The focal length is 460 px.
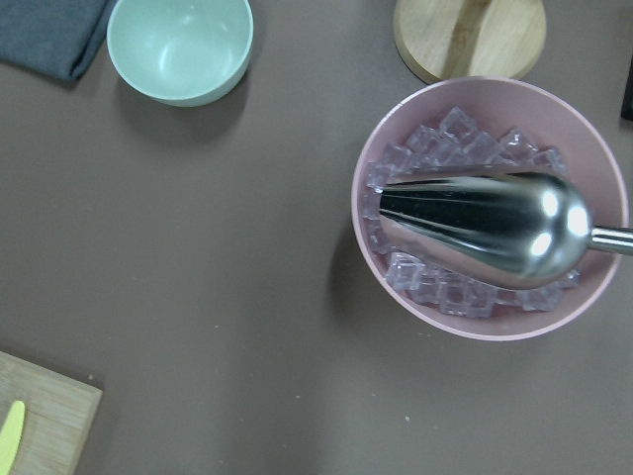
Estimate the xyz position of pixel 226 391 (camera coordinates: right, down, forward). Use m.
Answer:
(-0.082, 0.140, 0.413)

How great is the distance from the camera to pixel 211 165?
1.477 feet

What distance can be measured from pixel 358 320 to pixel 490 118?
20.9 cm

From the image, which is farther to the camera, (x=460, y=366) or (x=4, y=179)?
(x=4, y=179)

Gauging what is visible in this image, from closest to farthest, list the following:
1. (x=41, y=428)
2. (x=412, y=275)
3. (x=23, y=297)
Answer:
1. (x=412, y=275)
2. (x=41, y=428)
3. (x=23, y=297)

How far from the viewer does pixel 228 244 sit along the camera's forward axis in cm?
43.6

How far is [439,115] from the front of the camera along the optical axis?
14.96 inches

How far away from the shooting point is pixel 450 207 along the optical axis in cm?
32.6

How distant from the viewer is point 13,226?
44.9cm

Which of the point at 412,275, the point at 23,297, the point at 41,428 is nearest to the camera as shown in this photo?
the point at 412,275

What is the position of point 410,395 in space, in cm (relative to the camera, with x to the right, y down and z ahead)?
(8.3, 14.1, 40.5)

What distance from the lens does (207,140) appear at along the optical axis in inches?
17.92

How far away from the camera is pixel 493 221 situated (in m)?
0.317

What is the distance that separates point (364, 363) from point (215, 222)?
193 mm

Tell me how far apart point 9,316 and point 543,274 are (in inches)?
18.45

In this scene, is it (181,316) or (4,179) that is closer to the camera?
(181,316)

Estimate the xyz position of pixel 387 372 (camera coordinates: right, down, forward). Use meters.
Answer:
(0.062, 0.122, 0.409)

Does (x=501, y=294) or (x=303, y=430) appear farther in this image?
(x=303, y=430)

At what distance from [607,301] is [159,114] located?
0.462 meters

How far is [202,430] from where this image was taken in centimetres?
40.8

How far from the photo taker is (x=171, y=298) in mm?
430

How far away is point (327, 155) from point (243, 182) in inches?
3.39

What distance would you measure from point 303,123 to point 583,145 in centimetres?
24.5
